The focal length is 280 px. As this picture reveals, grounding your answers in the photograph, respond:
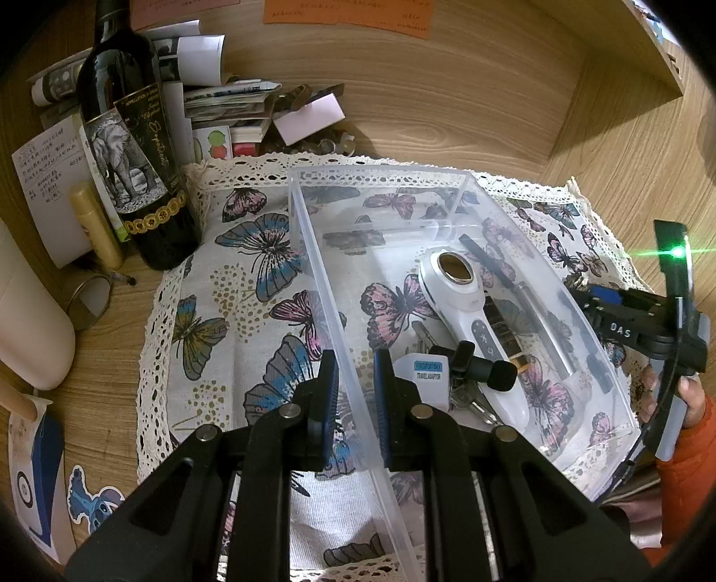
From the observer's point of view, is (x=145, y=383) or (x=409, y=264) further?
(x=409, y=264)

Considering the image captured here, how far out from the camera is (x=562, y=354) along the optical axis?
18.2 centimetres

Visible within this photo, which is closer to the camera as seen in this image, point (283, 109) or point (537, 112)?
point (283, 109)

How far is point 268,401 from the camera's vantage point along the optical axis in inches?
5.89

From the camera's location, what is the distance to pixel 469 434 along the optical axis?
6.9 centimetres

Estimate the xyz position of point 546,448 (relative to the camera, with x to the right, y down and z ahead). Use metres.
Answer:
(0.141, 0.119, 0.143)

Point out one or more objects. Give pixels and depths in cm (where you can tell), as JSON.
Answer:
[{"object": "butterfly cloth", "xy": [233, 287], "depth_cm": 19.8}, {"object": "white container", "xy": [31, 314]}, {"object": "yellow tube", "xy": [96, 228]}, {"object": "clear plastic bin", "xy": [309, 233]}, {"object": "small black clip microphone", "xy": [483, 367], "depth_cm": 15.1}, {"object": "wine bottle", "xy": [134, 148]}]

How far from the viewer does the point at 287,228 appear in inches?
9.45

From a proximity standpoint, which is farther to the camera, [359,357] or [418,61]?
[418,61]

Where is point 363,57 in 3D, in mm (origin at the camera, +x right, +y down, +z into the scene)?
(7, -288, 251)

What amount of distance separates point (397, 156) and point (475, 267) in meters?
0.261

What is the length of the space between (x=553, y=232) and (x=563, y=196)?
0.429ft

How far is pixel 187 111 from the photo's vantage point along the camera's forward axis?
16.4cm

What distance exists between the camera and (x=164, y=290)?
0.194 metres

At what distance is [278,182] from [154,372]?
20.6cm

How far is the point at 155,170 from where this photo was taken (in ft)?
0.486

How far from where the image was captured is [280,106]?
232 millimetres

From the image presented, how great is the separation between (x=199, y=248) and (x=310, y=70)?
24.7cm
